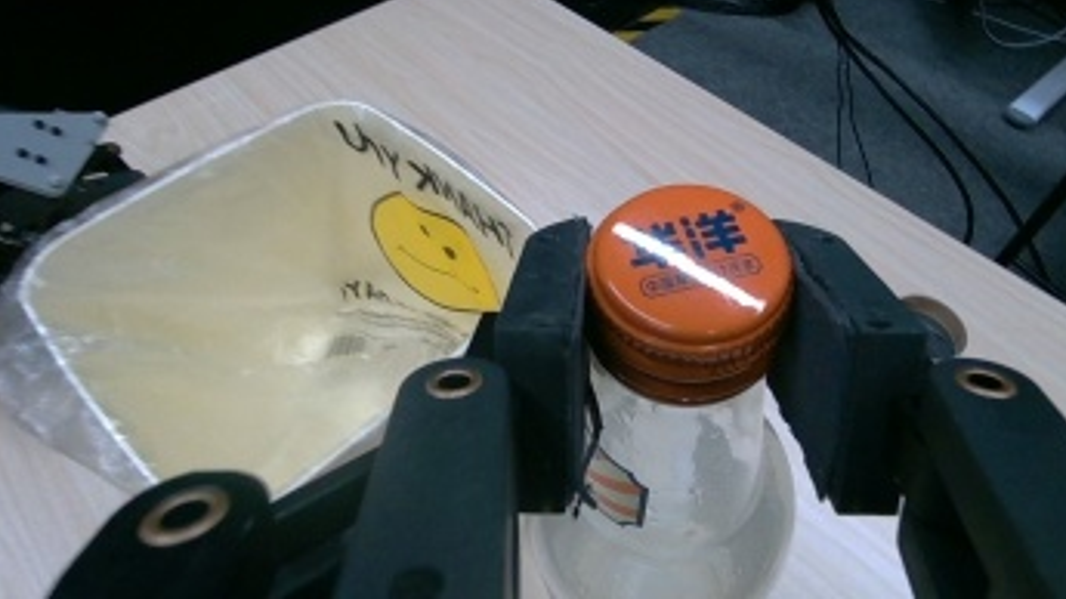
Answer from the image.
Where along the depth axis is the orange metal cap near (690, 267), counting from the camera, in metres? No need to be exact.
The camera is 0.09m from the orange metal cap near (690, 267).
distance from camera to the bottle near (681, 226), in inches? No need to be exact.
Around 4in.
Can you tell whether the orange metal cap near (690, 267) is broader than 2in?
no
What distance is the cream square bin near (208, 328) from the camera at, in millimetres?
I'd say 318mm.
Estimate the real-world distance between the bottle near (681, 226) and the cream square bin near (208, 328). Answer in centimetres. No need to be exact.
roughly 31cm
